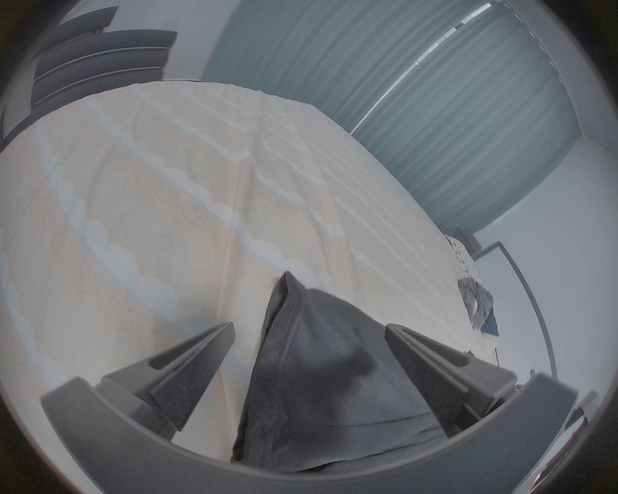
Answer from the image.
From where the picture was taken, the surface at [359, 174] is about 0.418 metres away.
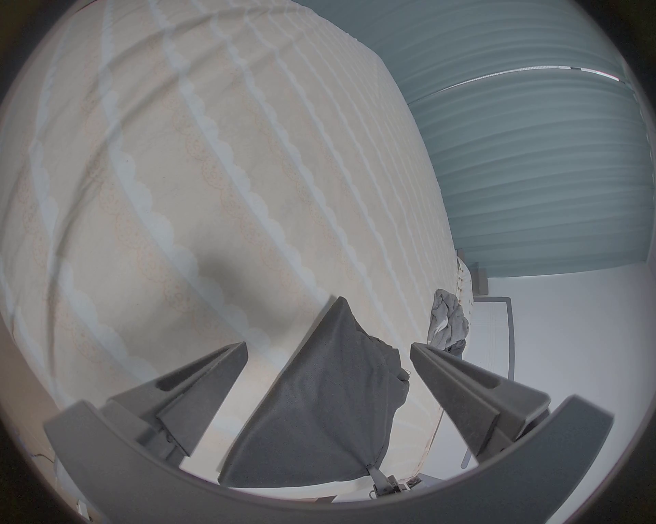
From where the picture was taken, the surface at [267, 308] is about 0.148 metres away.
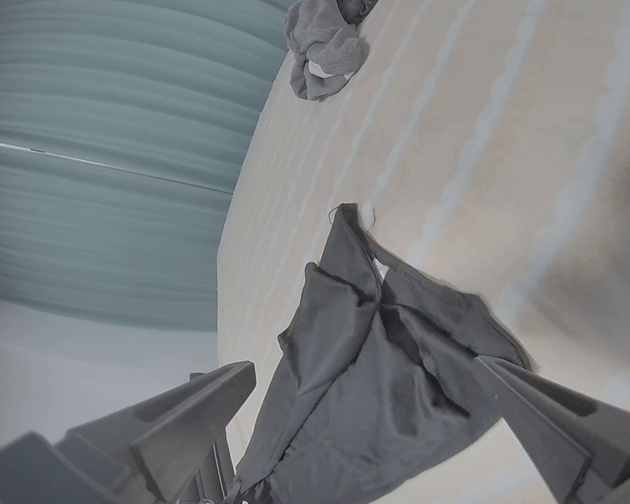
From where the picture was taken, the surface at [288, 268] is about 0.386 metres away.
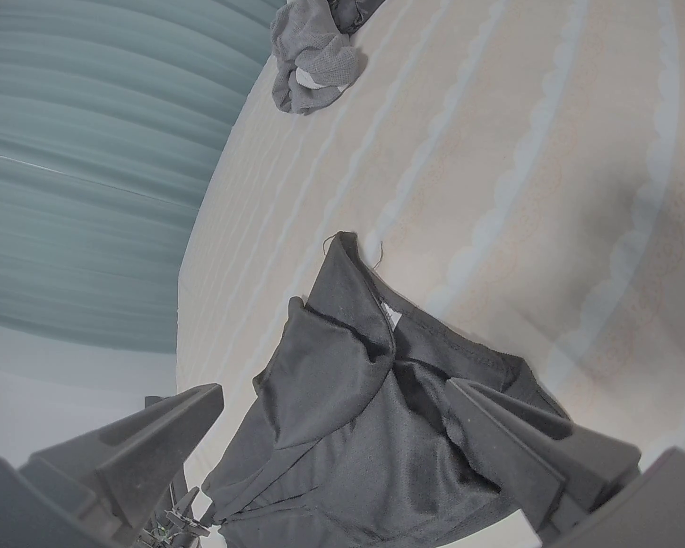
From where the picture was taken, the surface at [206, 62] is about 0.923 metres away.
